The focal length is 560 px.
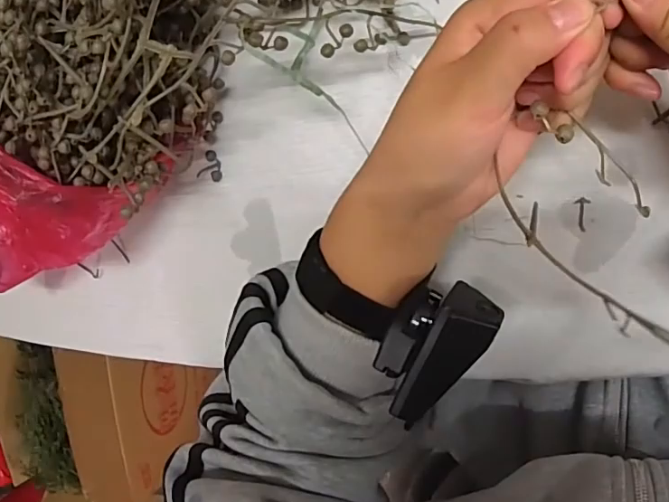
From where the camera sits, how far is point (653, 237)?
0.274 metres

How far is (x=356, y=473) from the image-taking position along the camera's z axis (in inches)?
11.89

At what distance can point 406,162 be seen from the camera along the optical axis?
207 mm

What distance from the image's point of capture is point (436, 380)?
254 mm

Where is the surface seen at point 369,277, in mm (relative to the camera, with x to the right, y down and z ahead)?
(16, 12, 253)

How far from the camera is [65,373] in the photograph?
0.818m

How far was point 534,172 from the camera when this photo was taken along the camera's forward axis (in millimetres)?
297

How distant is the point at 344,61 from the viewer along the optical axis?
321 mm

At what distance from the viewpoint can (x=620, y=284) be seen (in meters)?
0.285

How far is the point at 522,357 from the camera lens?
1.057 ft

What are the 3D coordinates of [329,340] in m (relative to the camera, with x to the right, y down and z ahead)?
(-0.003, 0.044, 0.275)
